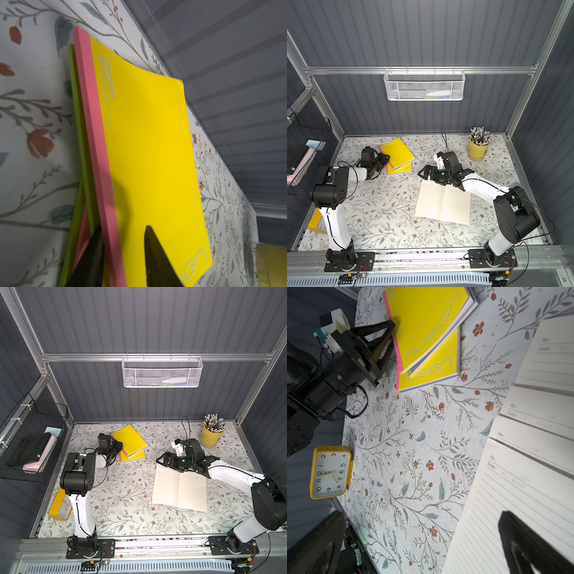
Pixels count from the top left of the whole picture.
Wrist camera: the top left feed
**Would the gripper still be short of the top closed yellow notebook located at x=150, y=148 after advancing 3.1 in in the direction it points?**
no

**Which way is the top closed yellow notebook located at x=150, y=148, left or right of the gripper jaws?**
right

